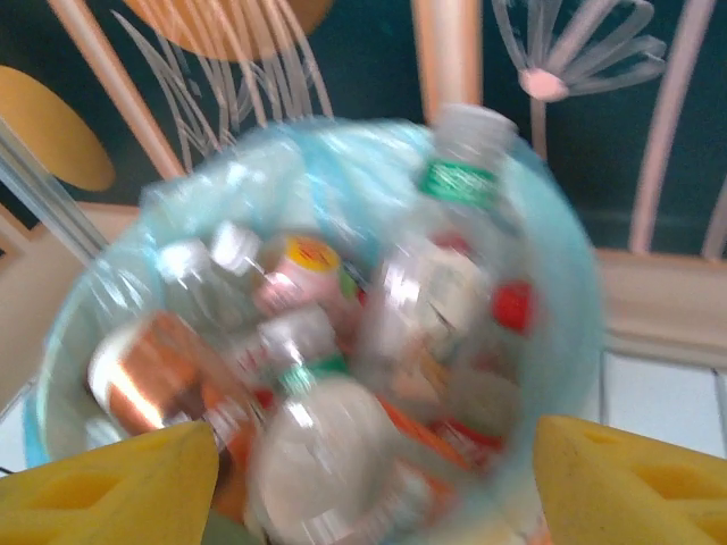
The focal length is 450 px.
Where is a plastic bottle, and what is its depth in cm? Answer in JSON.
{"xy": [440, 271], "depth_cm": 21.9}
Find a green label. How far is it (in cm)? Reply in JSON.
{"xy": [456, 182], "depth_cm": 22.4}
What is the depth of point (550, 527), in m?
0.086
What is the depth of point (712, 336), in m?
0.451
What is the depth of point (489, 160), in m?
0.222
